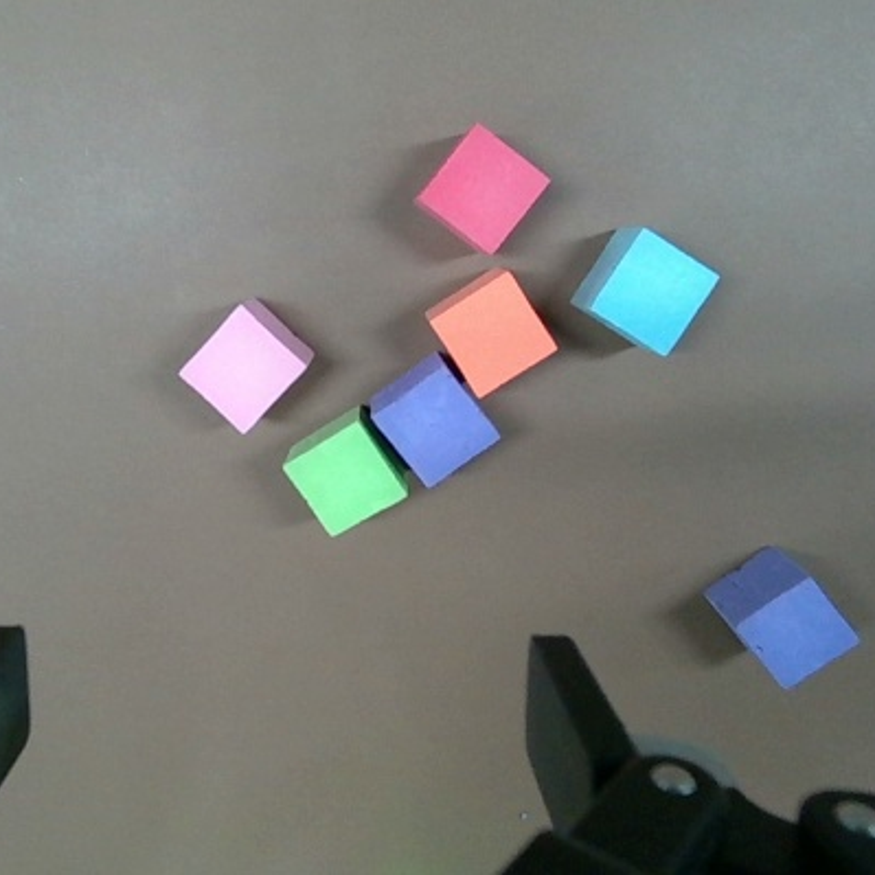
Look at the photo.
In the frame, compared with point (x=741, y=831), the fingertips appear higher.
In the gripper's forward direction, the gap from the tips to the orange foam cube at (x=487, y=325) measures 15.1 inches.
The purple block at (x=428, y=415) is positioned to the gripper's right.
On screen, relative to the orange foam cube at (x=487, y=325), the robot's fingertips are lower.
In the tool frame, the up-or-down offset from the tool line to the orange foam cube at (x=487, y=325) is 1.9 inches up.
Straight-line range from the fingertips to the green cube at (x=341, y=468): 15.6 inches.
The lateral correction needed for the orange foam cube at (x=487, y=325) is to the right.
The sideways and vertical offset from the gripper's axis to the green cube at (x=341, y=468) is 0.6 inches right and 1.8 inches down.
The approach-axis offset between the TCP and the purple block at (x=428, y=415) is 15.4 inches.
